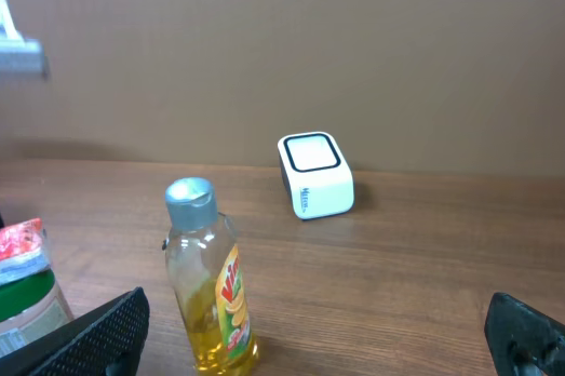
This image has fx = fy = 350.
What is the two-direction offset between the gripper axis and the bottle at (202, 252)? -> Move 3.0 inches left and 2.6 inches down.
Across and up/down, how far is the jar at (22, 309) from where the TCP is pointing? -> Slide 7.1 inches left and 3.4 inches down.
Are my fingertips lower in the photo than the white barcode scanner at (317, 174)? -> Yes.
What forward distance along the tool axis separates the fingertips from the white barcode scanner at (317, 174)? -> Roughly 14.6 inches.
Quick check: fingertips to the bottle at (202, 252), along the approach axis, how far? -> I'd say 4.5 inches.
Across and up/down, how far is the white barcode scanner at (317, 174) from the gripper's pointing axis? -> You'd move 0.1 inches left and 4.8 inches down.
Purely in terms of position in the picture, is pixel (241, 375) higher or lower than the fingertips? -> Pixel (241, 375) is lower in the picture.
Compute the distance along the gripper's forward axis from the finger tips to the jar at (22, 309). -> Close to 3.4 inches.
